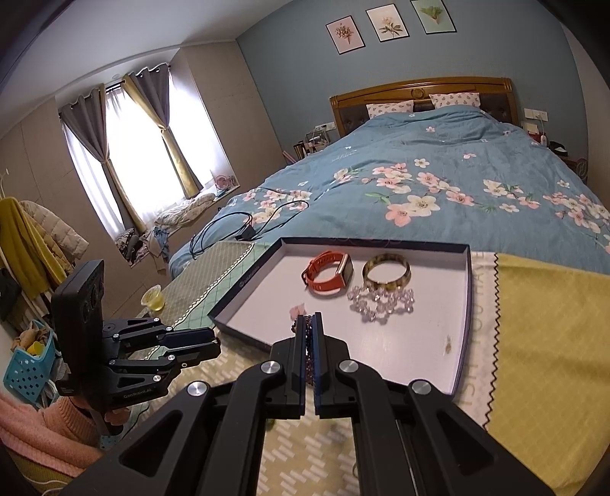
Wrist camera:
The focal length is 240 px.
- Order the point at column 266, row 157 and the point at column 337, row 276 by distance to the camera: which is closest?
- the point at column 337, row 276
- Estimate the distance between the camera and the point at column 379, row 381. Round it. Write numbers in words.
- seven centimetres
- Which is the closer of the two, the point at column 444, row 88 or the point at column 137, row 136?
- the point at column 444, row 88
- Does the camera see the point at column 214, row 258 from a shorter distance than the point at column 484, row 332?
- nope
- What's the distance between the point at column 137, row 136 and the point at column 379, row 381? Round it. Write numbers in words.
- two hundred eighty-two centimetres
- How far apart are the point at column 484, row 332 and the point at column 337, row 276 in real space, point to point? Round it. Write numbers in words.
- eighteen centimetres
